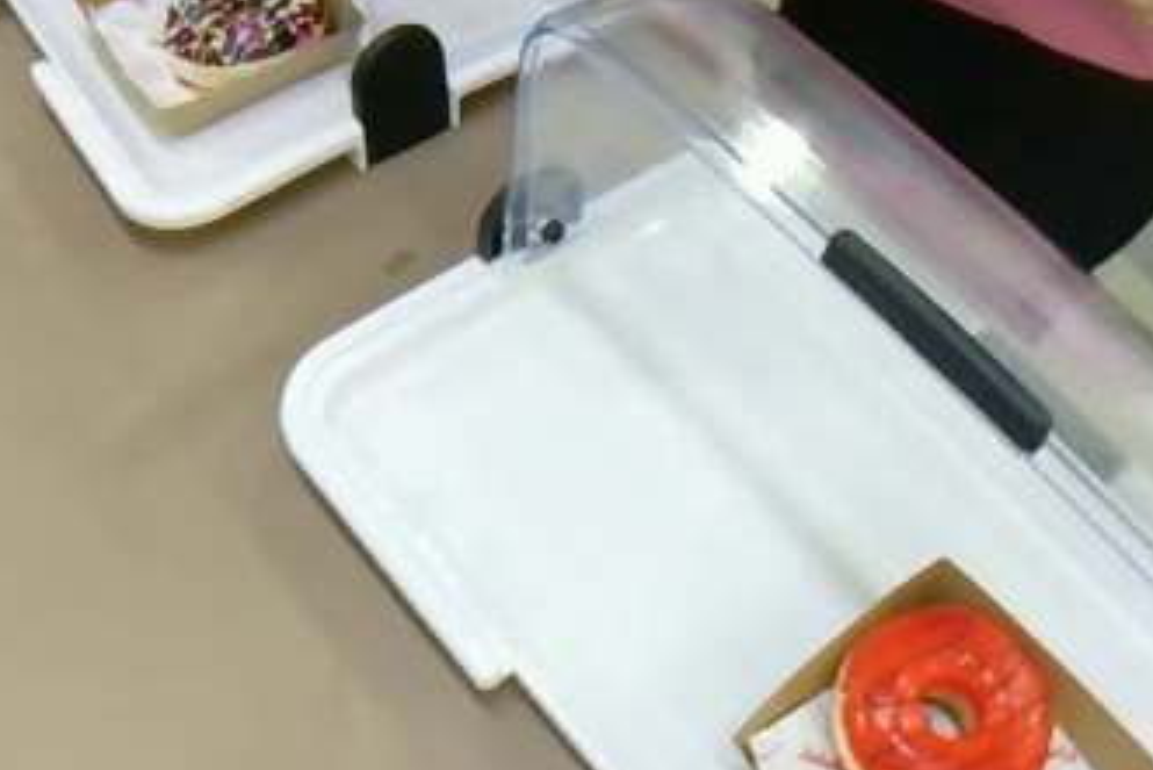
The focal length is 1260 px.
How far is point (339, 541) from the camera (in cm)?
52.8
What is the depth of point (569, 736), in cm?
48.7
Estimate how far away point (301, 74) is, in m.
0.627
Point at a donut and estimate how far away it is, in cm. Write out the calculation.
Location: (938, 691)
Opposite edges: (834, 719), (1053, 719)
Size in pixels = 1053 − 834 = 219 px
Actual size ≈ 9.1 cm
Depth = focal length × actual size ÷ size in pixels = 1260 × 9.1 ÷ 219 = 52.4 cm
